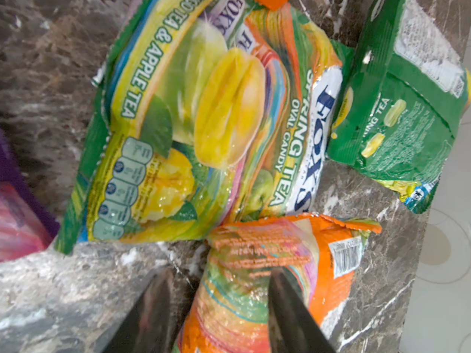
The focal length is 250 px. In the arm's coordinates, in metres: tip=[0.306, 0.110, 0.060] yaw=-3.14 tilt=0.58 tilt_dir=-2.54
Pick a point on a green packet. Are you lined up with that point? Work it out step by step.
Green packet: at (404, 95)
Where the gripper would land: (186, 245)
Gap right in the image ≈ 0.145 m
Gap up in the image ≈ 0.068 m
Image right, in the arm's axes = (cos(yaw), sin(yaw)) = (cos(-3.14), sin(-3.14)) = (-1.000, -0.002)
Image up, in the arm's axes = (-sin(yaw), cos(yaw)) = (0.002, -1.000)
Move = gap right × image right + gap up × image up = 0.145 × (-1.000, -0.002) + 0.068 × (0.002, -1.000) = (-0.145, -0.068) m
Goal = tip + move = (0.306, 0.110) + (-0.145, -0.068) = (0.161, 0.042) m
Length of the move = √((-0.145)² + (-0.068)²) = 0.160 m
Lined up (within 0.02 m)? 0.160 ≥ 0.02, so no
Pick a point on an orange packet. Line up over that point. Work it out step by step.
Orange packet: at (248, 289)
Where the gripper would land: (186, 245)
Gap right in the image ≈ 0.020 m
Gap up in the image ≈ -0.013 m
Image right, in the arm's axes = (cos(yaw), sin(yaw)) = (cos(-3.14), sin(-3.14)) = (-1.000, -0.002)
Image up, in the arm's axes = (-sin(yaw), cos(yaw)) = (0.002, -1.000)
Move = gap right × image right + gap up × image up = 0.020 × (-1.000, -0.002) + (-0.013) × (0.002, -1.000) = (-0.020, 0.013) m
Goal = tip + move = (0.306, 0.110) + (-0.020, 0.013) = (0.286, 0.123) m
Length of the move = √((-0.020)² + 0.013²) = 0.024 m
Lined up already (within 0.02 m)? 0.024 ≥ 0.02, so no
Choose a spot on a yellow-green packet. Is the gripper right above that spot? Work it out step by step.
Yellow-green packet: at (190, 115)
Where the gripper would land: (186, 245)
Gap right in the image ≈ -0.001 m
Gap up in the image ≈ 0.059 m
Image right, in the arm's axes = (cos(yaw), sin(yaw)) = (cos(-3.14), sin(-3.14)) = (-1.000, -0.002)
Image up, in the arm's axes = (-sin(yaw), cos(yaw)) = (0.002, -1.000)
Move = gap right × image right + gap up × image up = -0.001 × (-1.000, -0.002) + 0.059 × (0.002, -1.000) = (0.001, -0.059) m
Goal = tip + move = (0.306, 0.110) + (0.001, -0.059) = (0.307, 0.051) m
Length of the move = √(0.001² + (-0.059)²) = 0.059 m
Lined up (within 0.02 m)? 0.059 ≥ 0.02, so no
